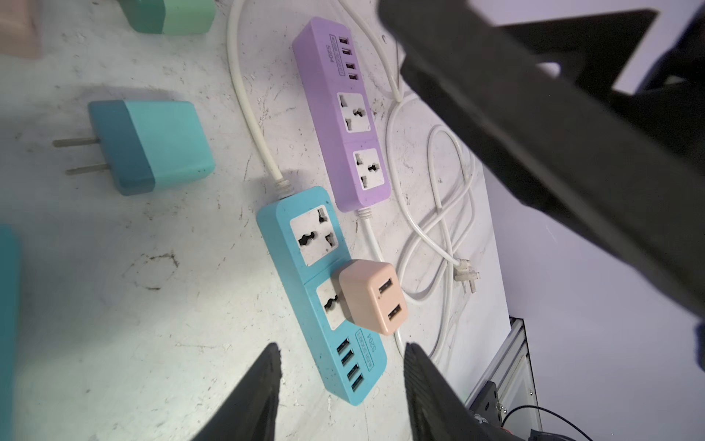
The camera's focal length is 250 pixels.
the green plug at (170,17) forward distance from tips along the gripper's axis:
12.2 cm.
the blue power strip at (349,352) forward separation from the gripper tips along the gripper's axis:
7.0 cm.
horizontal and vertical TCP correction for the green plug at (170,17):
10.4 cm left, 12.1 cm up.
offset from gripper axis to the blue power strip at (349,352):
0.3 cm right, 9.1 cm down.
